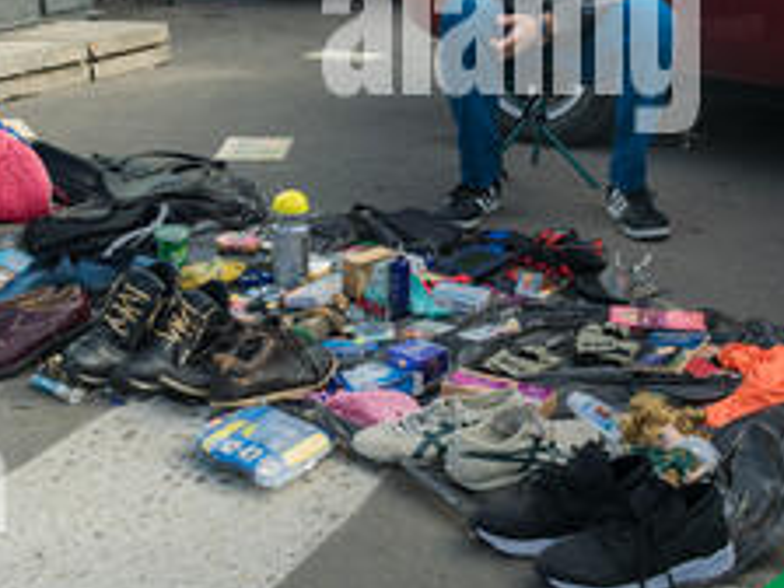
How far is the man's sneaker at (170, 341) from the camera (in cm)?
355.7
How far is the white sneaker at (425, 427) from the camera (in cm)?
316.1
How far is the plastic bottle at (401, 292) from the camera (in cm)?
398.0
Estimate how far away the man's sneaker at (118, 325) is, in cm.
358.2
